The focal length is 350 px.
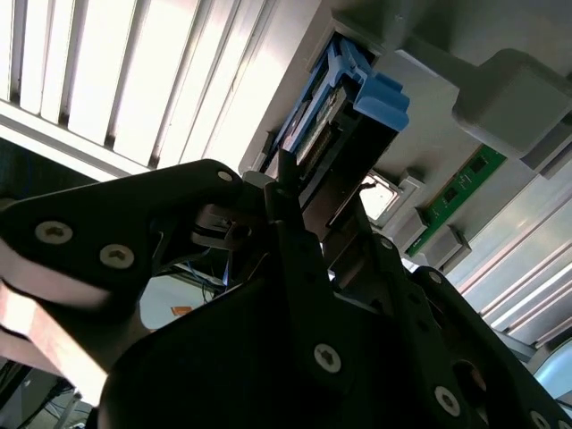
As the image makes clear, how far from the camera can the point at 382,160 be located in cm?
27.6

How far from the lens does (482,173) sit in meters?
0.253

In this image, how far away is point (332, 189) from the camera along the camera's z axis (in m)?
0.132

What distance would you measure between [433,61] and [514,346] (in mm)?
358

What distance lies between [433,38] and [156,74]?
19.6 centimetres

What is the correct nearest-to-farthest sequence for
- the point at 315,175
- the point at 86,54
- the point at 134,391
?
the point at 134,391 < the point at 315,175 < the point at 86,54

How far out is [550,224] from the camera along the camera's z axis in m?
0.300

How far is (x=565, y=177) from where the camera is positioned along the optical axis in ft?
0.907

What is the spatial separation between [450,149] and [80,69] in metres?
0.288

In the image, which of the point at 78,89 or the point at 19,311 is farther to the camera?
the point at 78,89

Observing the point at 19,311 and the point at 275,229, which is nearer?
the point at 19,311

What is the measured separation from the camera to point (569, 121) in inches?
9.41

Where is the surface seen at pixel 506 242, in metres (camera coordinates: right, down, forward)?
(0.198, 0.027, 0.314)

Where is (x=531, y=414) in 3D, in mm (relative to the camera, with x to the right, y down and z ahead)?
(55, 45, 78)

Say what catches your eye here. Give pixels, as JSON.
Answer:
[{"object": "disk", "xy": [315, 134]}]

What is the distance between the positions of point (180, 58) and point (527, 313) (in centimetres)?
40.3

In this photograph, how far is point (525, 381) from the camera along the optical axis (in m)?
0.089

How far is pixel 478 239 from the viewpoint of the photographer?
1.030 ft
